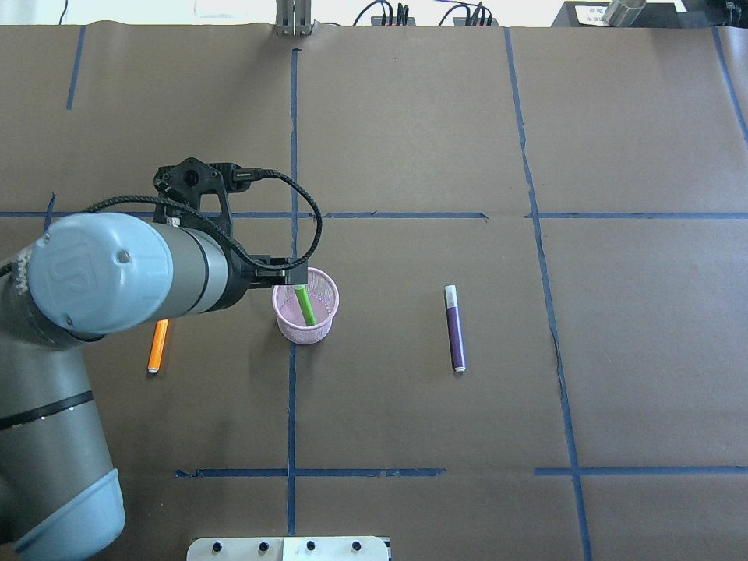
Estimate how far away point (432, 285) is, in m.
0.856
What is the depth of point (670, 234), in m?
0.893
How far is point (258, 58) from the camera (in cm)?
101.5
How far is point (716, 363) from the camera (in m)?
0.818
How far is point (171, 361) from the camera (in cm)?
81.1
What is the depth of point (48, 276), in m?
0.335
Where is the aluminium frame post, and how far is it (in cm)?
(293, 17), 99.2 cm
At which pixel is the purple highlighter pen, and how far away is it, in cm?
(456, 333), 81.7 cm
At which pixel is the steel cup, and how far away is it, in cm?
(619, 13), 107.3 cm
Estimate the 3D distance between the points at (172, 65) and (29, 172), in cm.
32.1
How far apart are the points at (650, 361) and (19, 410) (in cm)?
84.2
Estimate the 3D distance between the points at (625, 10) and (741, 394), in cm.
75.0
